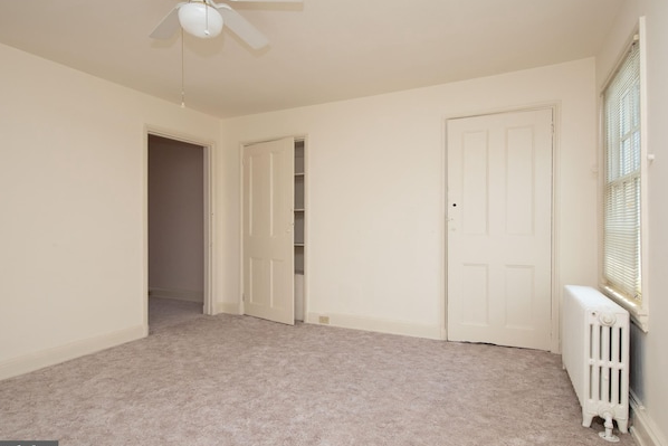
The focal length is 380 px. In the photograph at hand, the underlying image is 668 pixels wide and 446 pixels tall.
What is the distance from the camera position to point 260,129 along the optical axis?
458 cm

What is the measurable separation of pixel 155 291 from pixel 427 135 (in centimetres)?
475

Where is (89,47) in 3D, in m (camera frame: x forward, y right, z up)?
(2.85, -1.80, 1.30)

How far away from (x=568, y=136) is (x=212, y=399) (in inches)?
131

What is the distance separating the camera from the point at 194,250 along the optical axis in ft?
18.7

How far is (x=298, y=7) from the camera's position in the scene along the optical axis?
2.31 metres

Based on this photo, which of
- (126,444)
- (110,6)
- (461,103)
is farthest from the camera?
(461,103)

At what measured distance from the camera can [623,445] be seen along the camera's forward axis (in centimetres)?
185

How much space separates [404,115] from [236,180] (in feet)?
7.25

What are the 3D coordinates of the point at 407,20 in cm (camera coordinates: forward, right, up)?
(246, 47, 130)

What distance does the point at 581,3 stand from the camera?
2276 mm

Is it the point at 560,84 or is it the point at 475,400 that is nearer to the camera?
the point at 475,400

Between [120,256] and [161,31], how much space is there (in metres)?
2.30

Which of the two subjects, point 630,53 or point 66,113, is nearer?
point 630,53

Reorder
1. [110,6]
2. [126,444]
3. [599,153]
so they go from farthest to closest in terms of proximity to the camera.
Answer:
[599,153] → [110,6] → [126,444]

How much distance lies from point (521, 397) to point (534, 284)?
3.80 ft

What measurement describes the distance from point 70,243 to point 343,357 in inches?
98.0

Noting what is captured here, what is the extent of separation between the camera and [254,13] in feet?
7.79

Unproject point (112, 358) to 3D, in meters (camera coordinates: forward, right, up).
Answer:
(3.17, -1.84, -1.12)

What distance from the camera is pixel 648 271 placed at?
1861 mm

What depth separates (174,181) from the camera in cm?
586

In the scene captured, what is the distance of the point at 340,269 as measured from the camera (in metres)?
4.10

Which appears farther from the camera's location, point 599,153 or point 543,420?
point 599,153
